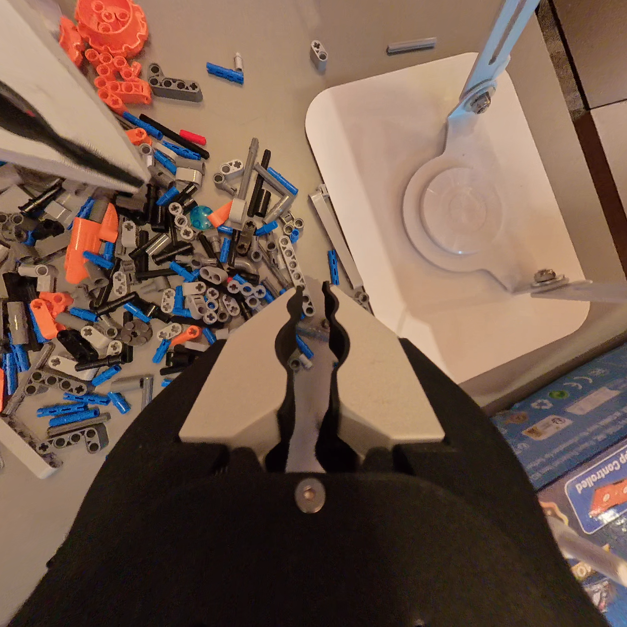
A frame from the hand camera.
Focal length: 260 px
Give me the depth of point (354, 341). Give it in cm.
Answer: 9.4
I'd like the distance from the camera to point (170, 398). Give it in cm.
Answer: 7.2
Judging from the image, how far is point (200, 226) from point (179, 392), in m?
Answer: 0.129
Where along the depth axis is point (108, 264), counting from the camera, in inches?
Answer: 6.2
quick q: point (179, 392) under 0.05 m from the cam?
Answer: no
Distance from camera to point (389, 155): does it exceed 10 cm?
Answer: yes
